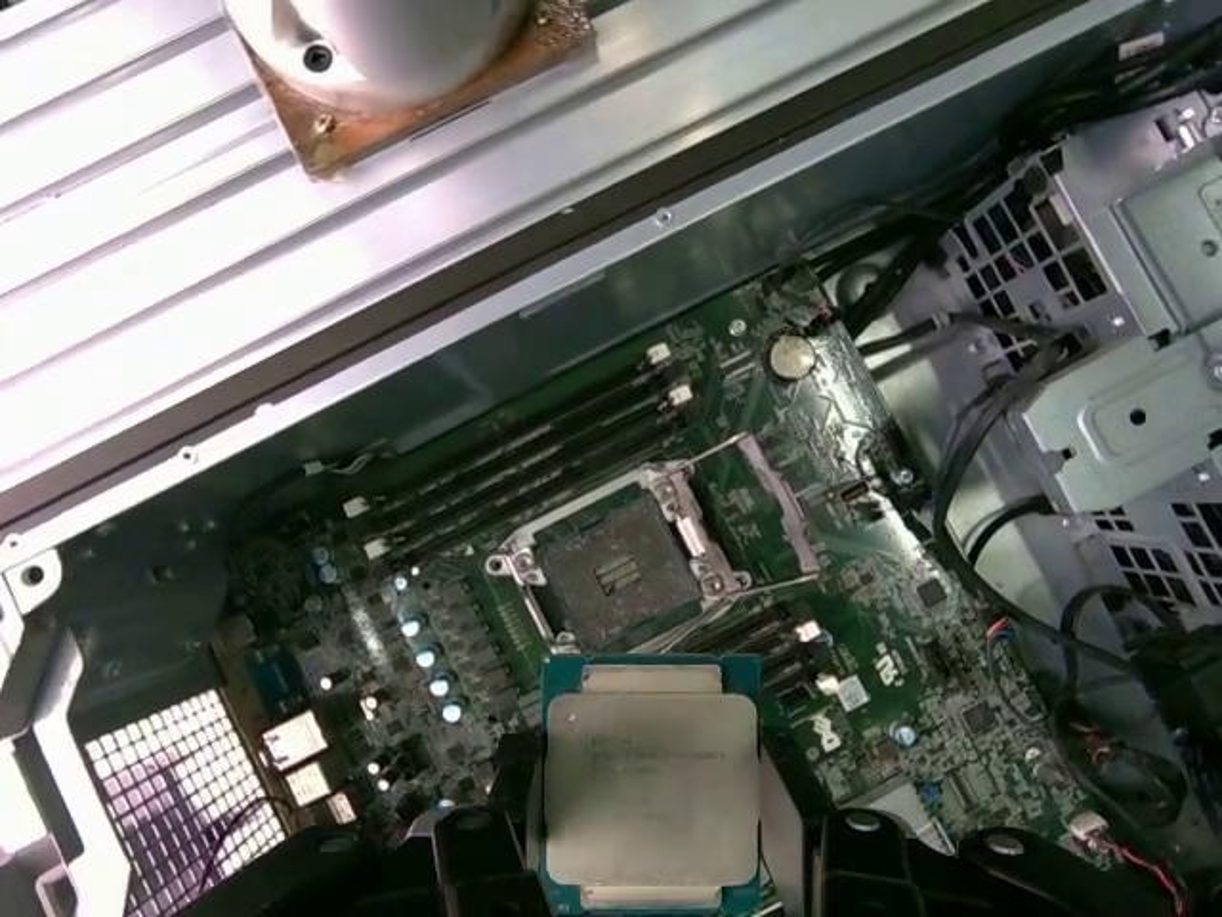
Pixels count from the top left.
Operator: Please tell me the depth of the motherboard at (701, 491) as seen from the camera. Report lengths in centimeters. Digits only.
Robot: 34.1
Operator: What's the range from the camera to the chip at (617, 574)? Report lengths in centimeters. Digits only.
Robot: 33.7
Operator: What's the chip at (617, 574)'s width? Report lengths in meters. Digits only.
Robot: 0.058
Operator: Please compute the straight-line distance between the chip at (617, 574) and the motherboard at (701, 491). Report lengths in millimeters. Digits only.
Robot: 52
